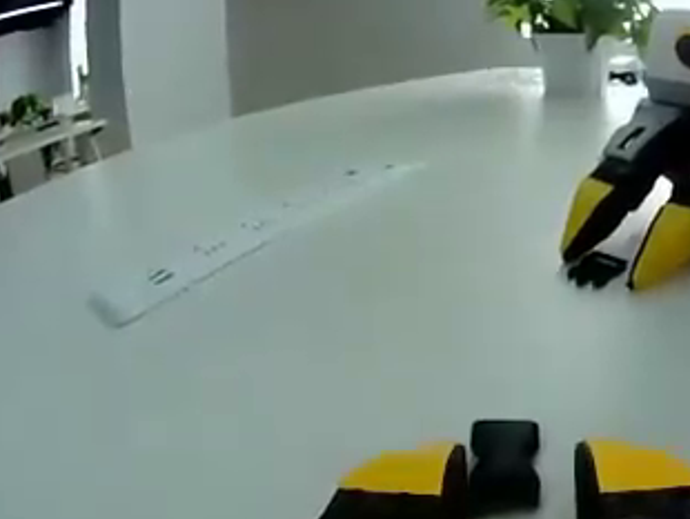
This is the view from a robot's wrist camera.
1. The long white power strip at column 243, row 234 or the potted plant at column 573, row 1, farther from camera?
the potted plant
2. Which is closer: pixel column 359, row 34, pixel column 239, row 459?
pixel column 239, row 459
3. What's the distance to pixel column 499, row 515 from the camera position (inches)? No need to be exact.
~4 inches
